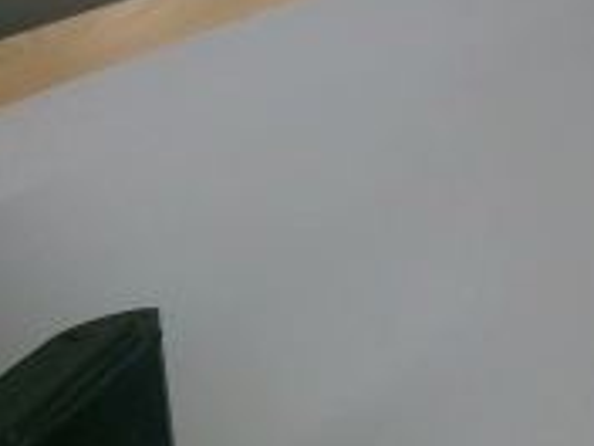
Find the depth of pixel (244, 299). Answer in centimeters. Estimated at 30.4 cm.
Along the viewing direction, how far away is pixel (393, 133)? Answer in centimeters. Estimated at 37.6 cm.
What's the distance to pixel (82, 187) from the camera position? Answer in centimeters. Pixel (82, 187) sits about 36.1 cm away.
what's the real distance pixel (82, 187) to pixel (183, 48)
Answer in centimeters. It comes to 12.0 cm.
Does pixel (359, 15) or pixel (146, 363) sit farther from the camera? The farther one is pixel (359, 15).
